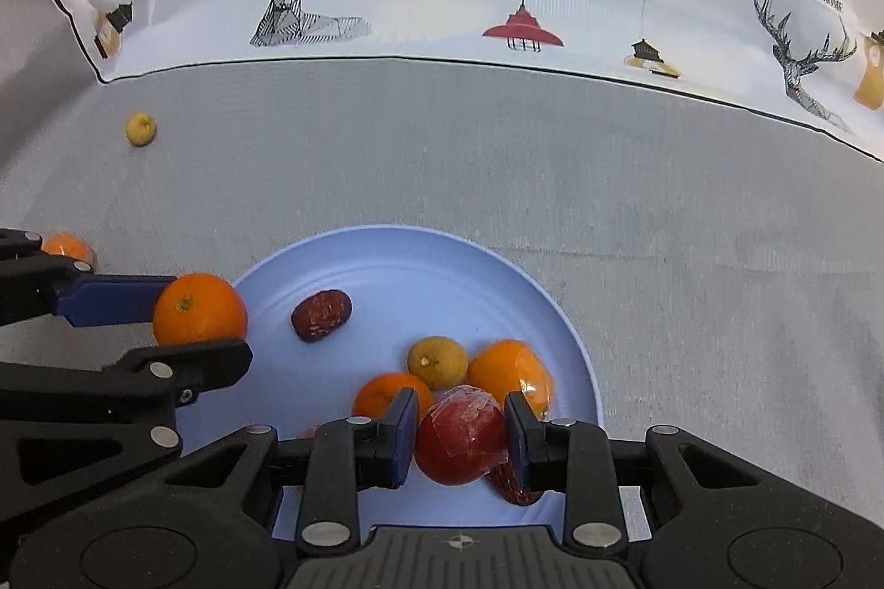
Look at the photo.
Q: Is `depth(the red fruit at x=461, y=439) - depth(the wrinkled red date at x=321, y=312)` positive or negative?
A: negative
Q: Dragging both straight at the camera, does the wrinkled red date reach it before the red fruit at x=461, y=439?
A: no
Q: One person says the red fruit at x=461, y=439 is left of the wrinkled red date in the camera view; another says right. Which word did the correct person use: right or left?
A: right
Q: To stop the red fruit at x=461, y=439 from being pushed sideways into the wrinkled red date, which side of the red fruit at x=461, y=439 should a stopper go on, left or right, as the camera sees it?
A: left
